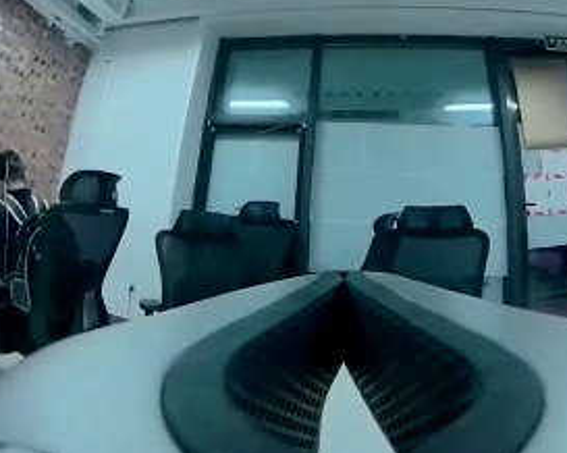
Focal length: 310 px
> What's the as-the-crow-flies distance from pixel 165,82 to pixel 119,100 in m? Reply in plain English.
0.49 m or so.
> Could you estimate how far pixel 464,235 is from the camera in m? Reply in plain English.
Maybe 1.35 m.
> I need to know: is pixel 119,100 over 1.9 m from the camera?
Yep
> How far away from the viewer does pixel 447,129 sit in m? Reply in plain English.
The depth is 2.15 m.
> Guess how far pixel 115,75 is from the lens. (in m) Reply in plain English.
It's about 2.54 m away.
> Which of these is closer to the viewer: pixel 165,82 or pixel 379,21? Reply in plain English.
The nearer one is pixel 379,21.
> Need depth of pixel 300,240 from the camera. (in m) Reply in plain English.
Maybe 2.40 m.
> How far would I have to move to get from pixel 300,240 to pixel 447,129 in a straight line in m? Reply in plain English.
About 1.44 m apart.
